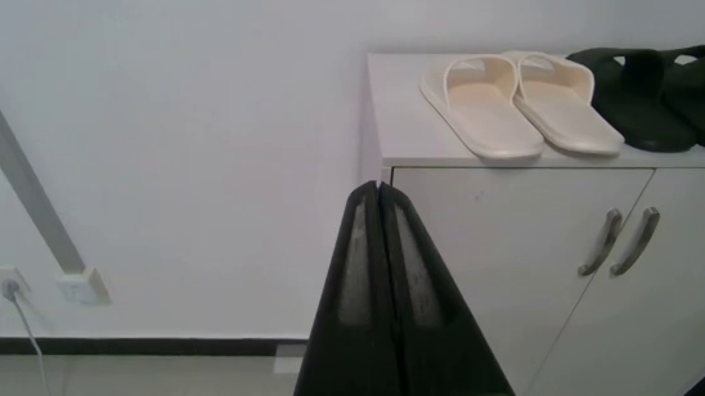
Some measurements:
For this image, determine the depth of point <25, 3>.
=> About 0.502 meters.
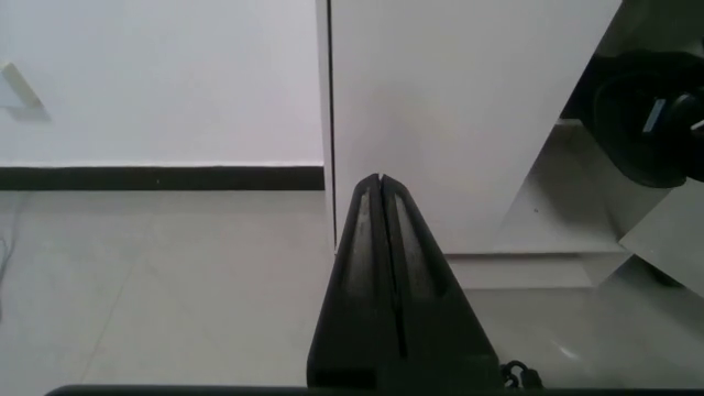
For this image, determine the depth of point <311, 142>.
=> About 0.673 meters.
